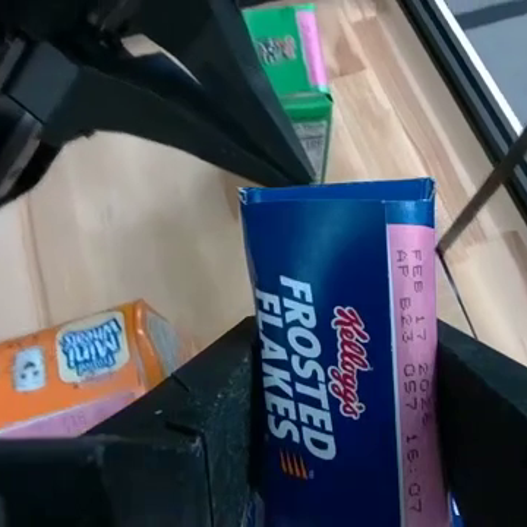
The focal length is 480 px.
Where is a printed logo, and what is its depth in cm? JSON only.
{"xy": [346, 322], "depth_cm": 8.1}
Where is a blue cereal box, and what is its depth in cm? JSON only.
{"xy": [340, 239], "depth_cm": 7.9}
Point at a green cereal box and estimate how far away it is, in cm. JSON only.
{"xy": [284, 28], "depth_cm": 26.3}
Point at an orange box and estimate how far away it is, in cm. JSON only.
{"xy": [40, 385], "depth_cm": 14.8}
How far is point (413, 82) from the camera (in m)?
0.41
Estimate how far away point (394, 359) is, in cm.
8.1
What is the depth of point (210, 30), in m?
0.13
